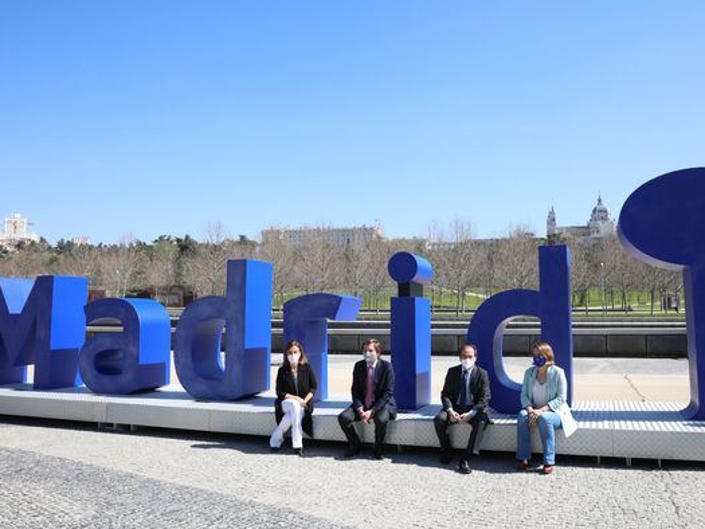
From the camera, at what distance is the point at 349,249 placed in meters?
57.8

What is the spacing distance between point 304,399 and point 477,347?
8.52 feet

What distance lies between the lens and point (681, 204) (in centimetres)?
822

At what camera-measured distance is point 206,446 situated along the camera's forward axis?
8.97 m

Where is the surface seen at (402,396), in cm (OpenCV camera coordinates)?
(73, 194, 907)

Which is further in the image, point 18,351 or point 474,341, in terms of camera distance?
point 18,351

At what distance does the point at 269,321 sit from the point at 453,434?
155 inches

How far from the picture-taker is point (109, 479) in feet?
23.5

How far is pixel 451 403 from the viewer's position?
8.12 m

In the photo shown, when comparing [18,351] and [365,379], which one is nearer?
[365,379]

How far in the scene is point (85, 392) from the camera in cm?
1117

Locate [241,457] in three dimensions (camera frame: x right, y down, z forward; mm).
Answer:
(-1462, 2541, 8281)

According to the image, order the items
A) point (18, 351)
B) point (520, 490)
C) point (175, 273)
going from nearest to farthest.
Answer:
point (520, 490) → point (18, 351) → point (175, 273)

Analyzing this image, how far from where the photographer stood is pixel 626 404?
920cm

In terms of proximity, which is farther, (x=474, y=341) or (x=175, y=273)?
(x=175, y=273)

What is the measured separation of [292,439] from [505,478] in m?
3.11

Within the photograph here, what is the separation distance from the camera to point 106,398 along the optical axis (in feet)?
34.6

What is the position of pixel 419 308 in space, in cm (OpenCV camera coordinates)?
(101, 66, 924)

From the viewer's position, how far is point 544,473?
23.5ft

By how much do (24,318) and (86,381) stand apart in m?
1.75

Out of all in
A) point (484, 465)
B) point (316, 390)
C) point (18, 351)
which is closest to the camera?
point (484, 465)

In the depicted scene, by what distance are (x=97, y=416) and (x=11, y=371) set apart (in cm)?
333

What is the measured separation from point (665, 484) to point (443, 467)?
8.16ft
